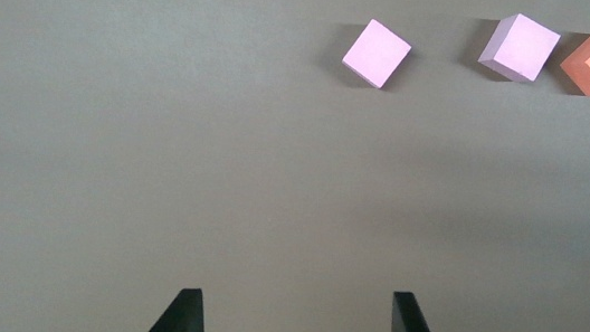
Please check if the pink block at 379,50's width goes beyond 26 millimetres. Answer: Yes.
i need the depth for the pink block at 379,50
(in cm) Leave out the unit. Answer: 53.5
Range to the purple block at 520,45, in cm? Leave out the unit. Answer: 53.3
